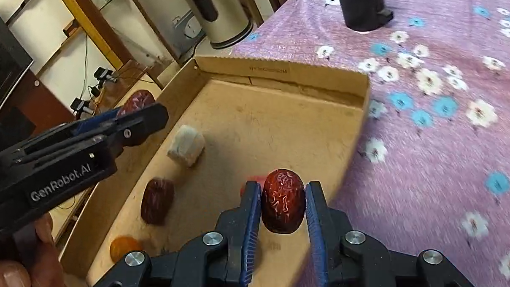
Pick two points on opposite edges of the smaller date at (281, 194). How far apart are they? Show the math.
True size ~ 3.1 cm
Opposite edges: (277, 168), (287, 234)
Apparent size = sqrt((287 - 277)**2 + (234 - 168)**2) = 67 px
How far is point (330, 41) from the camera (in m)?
0.29
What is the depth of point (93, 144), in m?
0.09
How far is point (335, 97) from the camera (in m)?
0.23
